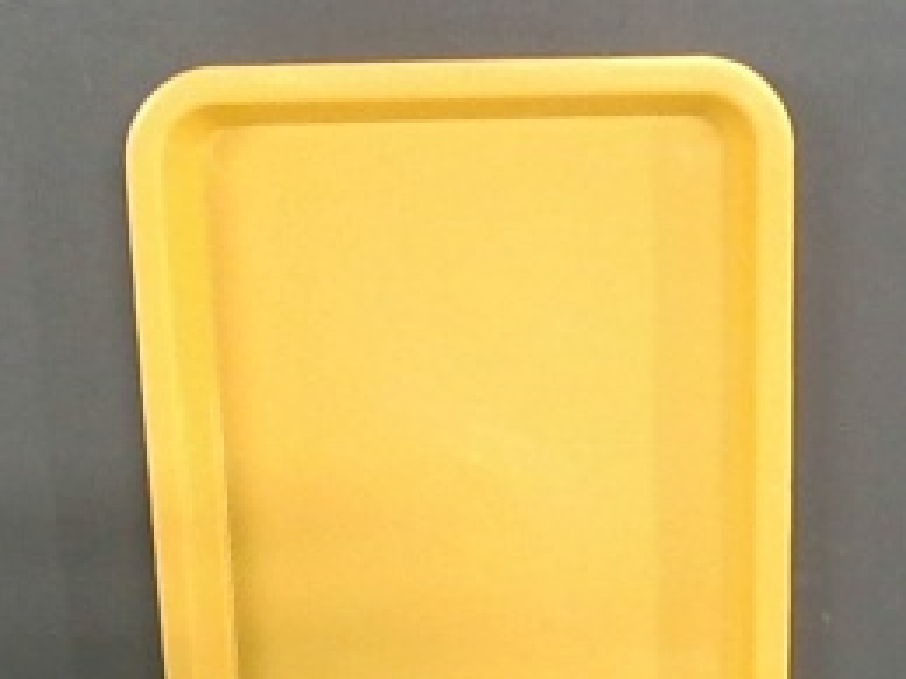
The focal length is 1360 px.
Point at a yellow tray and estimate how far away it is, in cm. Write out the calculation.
Pixel: (459, 449)
Edges: (147, 459), (794, 445)
Size in the image = √((794 − 147)² + (459 − 445)²) = 647 px
Physical size ≈ 26.8 cm
Distance from the camera = focal length × physical size ÷ size in the image = 1360 × 26.8 ÷ 647 = 56.3 cm
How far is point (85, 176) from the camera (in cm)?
56.9
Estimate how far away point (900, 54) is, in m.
0.56
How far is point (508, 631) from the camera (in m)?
0.60
